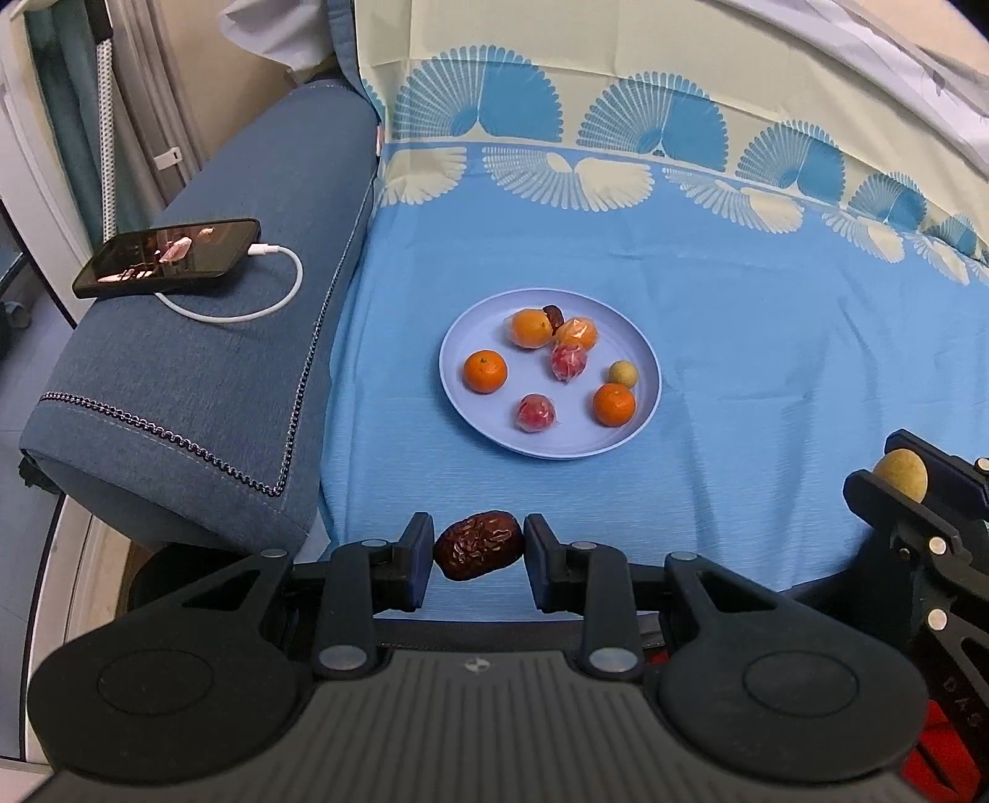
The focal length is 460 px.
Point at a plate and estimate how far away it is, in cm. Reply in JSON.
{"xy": [575, 436], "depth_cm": 37.7}
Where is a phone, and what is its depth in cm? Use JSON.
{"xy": [170, 257], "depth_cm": 26.8}
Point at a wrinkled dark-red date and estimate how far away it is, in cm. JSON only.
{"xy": [479, 545], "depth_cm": 13.6}
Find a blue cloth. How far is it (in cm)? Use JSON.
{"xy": [798, 346], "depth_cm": 44.3}
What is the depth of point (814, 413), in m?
0.386
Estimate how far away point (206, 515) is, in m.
0.227
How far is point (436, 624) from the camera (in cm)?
30.1
